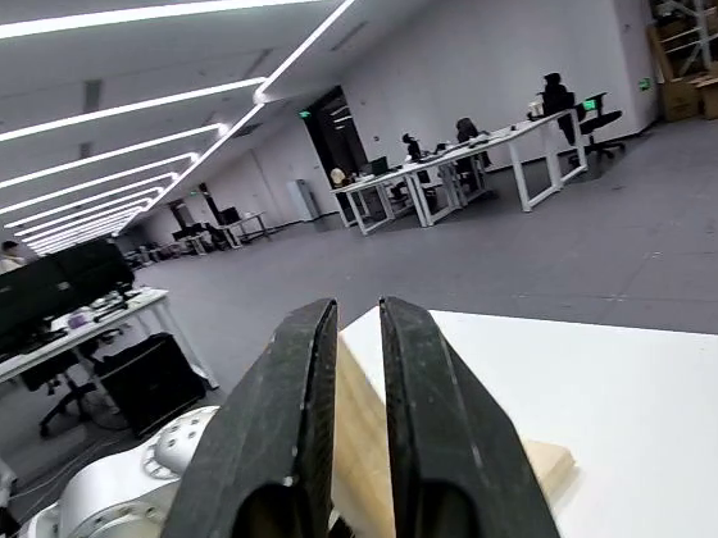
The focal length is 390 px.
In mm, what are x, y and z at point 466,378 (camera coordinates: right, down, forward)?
(18, 19, 66)

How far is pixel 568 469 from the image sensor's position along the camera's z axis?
307 millimetres

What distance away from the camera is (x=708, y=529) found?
0.752ft

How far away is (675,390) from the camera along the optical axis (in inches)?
13.27

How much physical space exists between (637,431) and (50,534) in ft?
1.415

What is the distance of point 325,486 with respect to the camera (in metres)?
0.066

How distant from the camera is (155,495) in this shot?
0.237 meters

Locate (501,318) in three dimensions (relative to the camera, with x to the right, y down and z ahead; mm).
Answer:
(206, 71, 555)

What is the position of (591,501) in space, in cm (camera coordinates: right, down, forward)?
(17.0, 17.0, 27.7)

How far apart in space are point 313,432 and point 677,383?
413 millimetres

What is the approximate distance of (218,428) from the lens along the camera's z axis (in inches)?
2.38

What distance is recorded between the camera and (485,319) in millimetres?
569

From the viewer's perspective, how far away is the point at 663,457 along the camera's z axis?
0.285 metres

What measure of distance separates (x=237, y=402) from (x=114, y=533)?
0.244m

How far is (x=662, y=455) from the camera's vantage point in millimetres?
288

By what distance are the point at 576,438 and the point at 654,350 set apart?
0.140m
